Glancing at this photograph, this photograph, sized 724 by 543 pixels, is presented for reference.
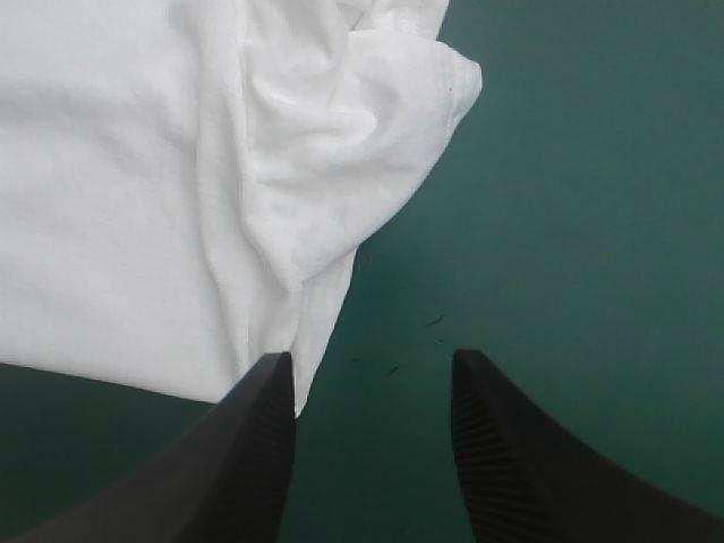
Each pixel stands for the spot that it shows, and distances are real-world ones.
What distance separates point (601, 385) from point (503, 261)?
0.261ft

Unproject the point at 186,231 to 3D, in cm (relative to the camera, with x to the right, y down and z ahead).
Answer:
(-8.2, -1.9, 26.2)

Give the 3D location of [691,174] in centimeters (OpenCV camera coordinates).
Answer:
(16.0, -4.8, 27.3)

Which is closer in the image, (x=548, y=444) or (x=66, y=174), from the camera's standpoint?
(x=548, y=444)

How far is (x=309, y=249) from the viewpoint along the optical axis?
246 millimetres

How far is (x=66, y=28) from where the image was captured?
242mm

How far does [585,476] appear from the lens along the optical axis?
7.4 centimetres

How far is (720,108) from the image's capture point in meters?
0.270

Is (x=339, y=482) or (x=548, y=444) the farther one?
(x=339, y=482)

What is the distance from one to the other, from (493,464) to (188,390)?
0.207 metres

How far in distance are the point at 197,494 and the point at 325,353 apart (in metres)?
0.204

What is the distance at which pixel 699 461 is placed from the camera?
29.0 centimetres

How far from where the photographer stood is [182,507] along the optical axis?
0.225ft

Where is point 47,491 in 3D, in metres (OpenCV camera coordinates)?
(-0.151, 0.105, 0.276)

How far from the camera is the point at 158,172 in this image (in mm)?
257

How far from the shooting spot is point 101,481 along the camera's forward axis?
0.276 metres

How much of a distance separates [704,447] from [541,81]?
0.659 feet

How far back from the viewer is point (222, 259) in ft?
0.841

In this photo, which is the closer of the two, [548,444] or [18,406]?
[548,444]

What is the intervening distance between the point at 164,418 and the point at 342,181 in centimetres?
14.3

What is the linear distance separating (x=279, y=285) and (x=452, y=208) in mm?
91
